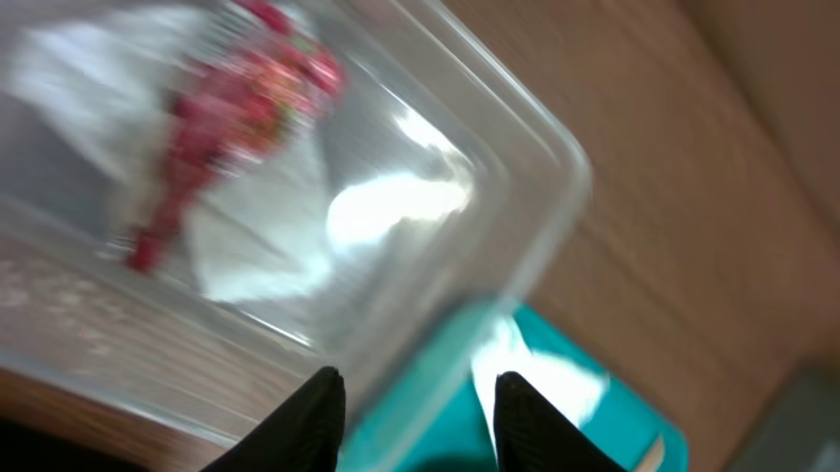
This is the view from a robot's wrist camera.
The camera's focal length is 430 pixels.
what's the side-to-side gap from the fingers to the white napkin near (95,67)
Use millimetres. left by 140
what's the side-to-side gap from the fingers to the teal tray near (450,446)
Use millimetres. right by 23
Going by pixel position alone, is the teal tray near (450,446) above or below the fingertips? below
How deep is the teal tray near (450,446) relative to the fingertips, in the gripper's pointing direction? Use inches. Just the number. 6.0
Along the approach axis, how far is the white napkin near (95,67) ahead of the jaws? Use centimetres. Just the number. 12.5
